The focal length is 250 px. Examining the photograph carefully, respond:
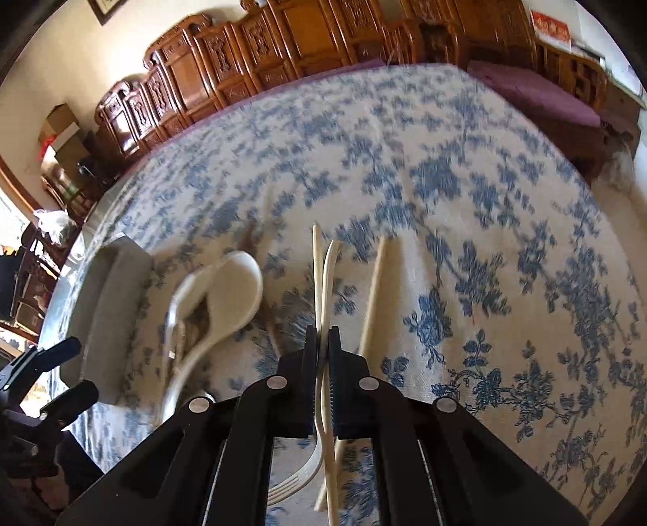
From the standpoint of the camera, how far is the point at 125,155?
1.269 m

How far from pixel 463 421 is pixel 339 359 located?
0.176ft

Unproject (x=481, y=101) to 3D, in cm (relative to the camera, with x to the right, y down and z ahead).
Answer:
(25.1, -26.9, 26.1)

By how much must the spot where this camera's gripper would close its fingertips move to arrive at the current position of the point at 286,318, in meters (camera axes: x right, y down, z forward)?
(-0.026, -0.004, 0.046)

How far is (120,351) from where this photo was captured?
0.653ft

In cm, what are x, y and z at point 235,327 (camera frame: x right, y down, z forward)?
(-6.2, 4.0, 17.0)

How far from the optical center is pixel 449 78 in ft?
1.090

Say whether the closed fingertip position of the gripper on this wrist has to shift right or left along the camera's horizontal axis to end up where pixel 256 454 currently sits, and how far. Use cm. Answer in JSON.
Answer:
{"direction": "left", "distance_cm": 1.7}

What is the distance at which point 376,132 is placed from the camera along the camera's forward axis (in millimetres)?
267

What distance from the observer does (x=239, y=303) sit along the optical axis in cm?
17.7

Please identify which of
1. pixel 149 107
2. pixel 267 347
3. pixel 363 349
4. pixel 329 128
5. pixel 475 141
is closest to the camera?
pixel 363 349

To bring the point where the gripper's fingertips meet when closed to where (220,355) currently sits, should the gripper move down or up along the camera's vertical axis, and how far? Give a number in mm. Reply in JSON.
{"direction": "down", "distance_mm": 27}

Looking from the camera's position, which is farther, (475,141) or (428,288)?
(475,141)

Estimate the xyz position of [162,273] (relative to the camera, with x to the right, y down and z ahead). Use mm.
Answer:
(-190, 1, 254)

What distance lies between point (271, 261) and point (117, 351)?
20.6 cm

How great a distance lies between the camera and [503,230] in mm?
155

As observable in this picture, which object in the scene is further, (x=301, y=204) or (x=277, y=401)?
(x=301, y=204)

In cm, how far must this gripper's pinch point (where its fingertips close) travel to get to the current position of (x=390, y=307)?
5.2

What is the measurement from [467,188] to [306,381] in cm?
20.3

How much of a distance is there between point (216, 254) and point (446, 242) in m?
0.209

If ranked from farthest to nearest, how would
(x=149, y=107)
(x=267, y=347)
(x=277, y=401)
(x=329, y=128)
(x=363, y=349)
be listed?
(x=149, y=107), (x=329, y=128), (x=267, y=347), (x=363, y=349), (x=277, y=401)

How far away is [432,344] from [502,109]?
1.230 feet

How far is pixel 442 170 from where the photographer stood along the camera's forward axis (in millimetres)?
205

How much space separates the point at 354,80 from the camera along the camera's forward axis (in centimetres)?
41.5

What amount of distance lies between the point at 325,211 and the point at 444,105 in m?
0.267

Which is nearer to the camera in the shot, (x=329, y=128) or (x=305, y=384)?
(x=305, y=384)

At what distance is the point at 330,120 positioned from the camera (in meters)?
0.320
